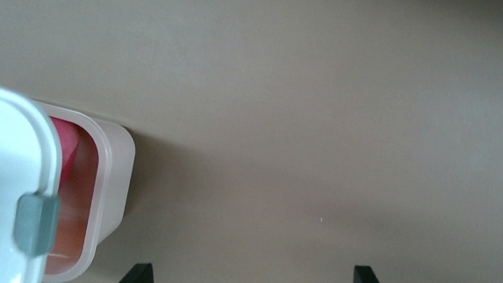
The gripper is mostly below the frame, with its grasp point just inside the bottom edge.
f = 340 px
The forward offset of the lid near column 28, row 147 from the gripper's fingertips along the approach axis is 183 millimeters.
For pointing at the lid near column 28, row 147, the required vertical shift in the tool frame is up.
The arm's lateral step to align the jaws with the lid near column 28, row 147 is 240 millimeters to the left.
